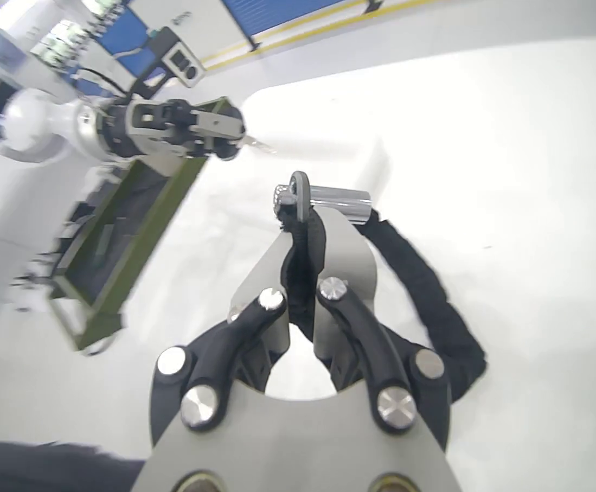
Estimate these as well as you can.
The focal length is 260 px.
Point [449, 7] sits 1.662 m from the camera.
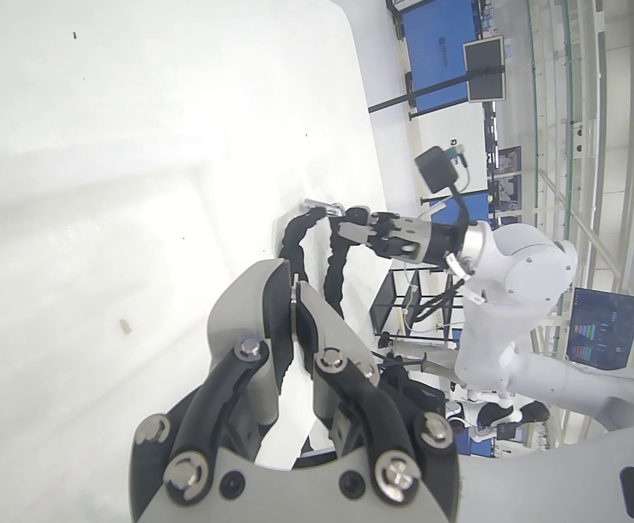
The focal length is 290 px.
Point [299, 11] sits 0.458 m from the camera.
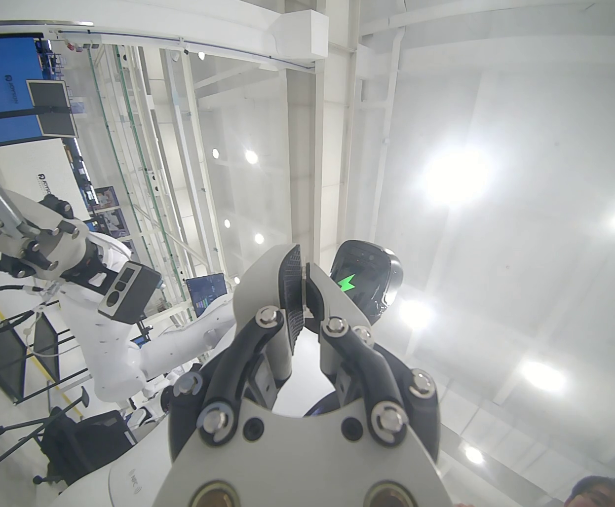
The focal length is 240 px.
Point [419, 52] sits 3.275 m from the camera.
